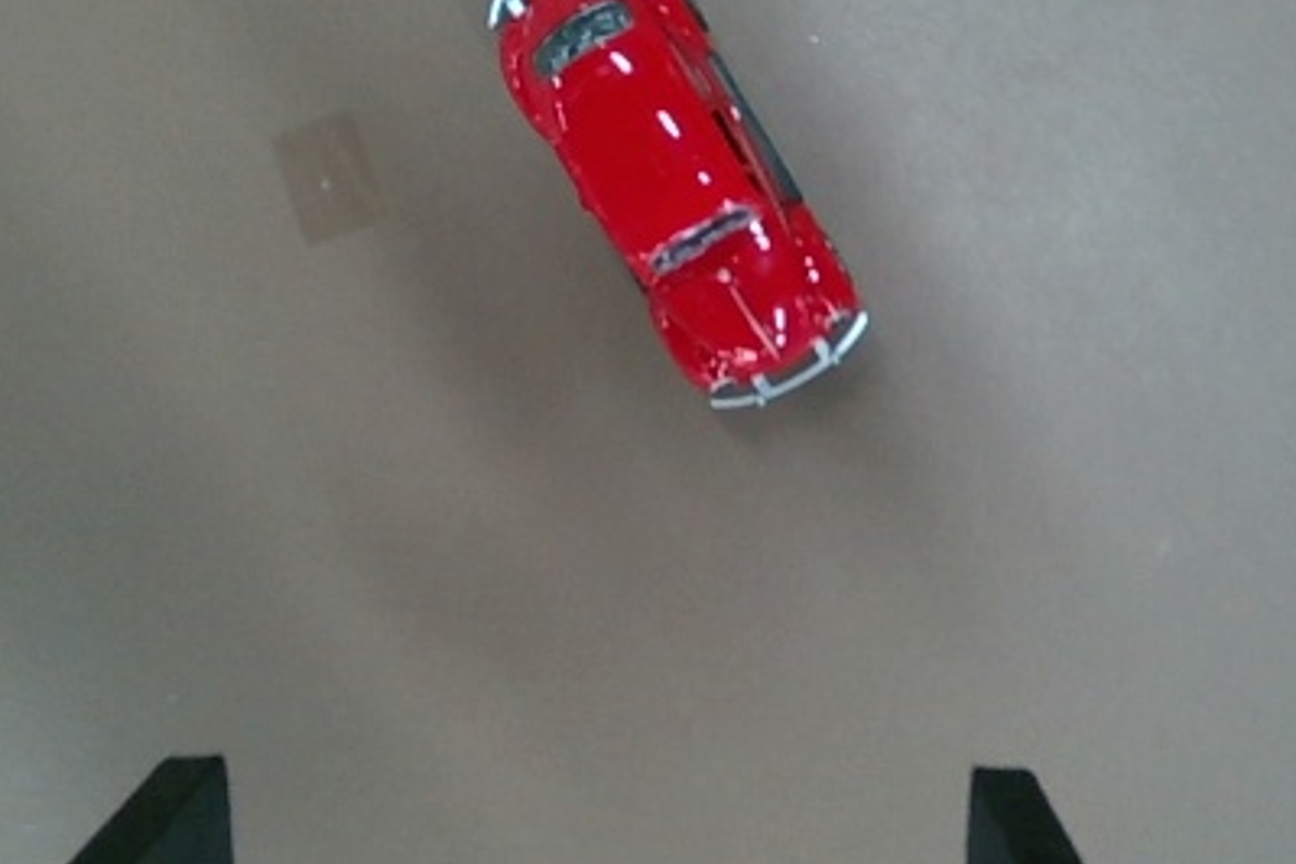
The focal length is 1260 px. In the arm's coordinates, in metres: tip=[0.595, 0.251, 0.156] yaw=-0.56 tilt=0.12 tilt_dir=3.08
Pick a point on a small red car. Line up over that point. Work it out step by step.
Small red car: at (609, 60)
Going straight down, the gripper lands at: (710, 466)
Gap right in the picture ≈ -0.018 m
Gap up in the picture ≈ 0.100 m
Picture right, in the arm's axes = (cos(yaw), sin(yaw)) = (cos(-0.56), sin(-0.56)) = (0.847, -0.531)
Picture up, in the arm's axes = (-sin(yaw), cos(yaw)) = (0.531, 0.847)
Move = gap right × picture right + gap up × picture up = -0.018 × (0.847, -0.531) + 0.100 × (0.531, 0.847) = (0.038, 0.094) m
Target = tip + move = (0.595, 0.251) + (0.038, 0.094) = (0.633, 0.345) m
Distance to move = √(0.038² + 0.094²) = 0.101 m
Lined up before moving (within 0.02 m)? 0.101 ≥ 0.02, so no
